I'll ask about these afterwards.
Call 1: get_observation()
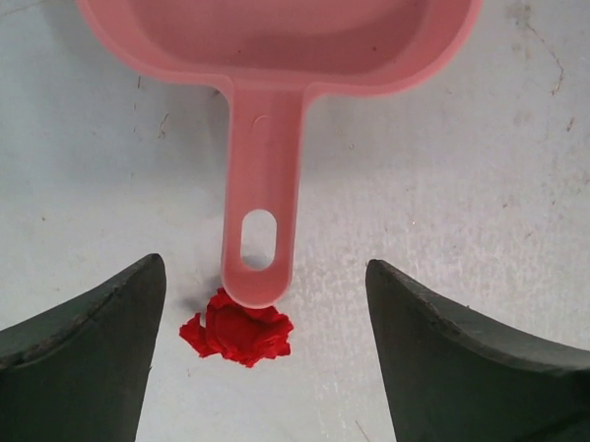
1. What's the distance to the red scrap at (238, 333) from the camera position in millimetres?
194 mm
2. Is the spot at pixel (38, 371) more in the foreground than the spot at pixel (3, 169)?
Yep
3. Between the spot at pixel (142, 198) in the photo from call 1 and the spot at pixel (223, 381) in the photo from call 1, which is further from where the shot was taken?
The spot at pixel (223, 381) in the photo from call 1
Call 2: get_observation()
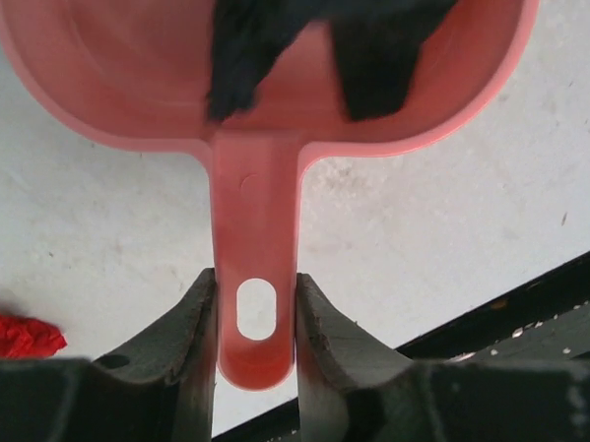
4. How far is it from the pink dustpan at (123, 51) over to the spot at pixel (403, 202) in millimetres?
124 mm
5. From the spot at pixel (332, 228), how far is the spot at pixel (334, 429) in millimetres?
133 mm
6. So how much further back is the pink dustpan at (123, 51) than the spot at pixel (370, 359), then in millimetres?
57 mm
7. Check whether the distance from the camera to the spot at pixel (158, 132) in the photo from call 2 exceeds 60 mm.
Yep
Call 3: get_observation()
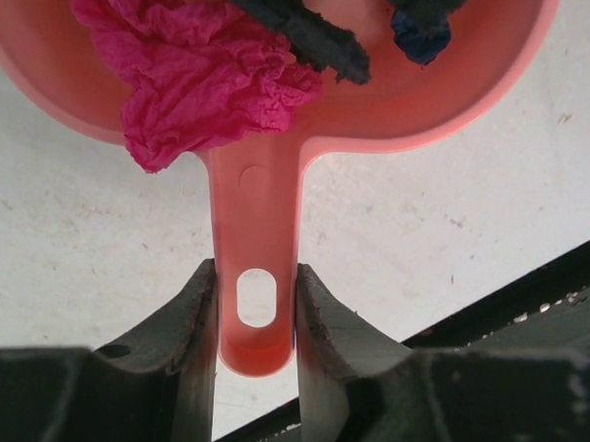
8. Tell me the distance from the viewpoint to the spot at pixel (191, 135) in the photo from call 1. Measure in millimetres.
182 mm
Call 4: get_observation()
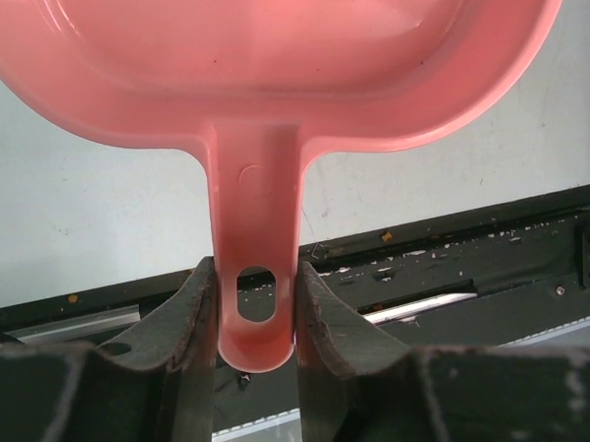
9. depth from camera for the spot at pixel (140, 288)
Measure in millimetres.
325 mm
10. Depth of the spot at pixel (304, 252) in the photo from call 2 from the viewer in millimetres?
200 mm
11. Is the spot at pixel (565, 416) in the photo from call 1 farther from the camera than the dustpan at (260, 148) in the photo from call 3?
Nope
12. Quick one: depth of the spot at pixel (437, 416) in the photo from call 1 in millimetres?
91 mm
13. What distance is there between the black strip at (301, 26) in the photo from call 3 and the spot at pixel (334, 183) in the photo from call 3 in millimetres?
89 mm
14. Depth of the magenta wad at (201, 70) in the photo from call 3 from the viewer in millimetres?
100 mm
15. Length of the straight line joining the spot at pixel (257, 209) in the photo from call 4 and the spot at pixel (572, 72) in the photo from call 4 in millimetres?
464 mm
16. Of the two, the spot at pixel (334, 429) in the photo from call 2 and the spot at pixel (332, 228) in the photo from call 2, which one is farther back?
The spot at pixel (332, 228) in the photo from call 2
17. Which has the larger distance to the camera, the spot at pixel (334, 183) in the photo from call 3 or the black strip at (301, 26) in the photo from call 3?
The spot at pixel (334, 183) in the photo from call 3
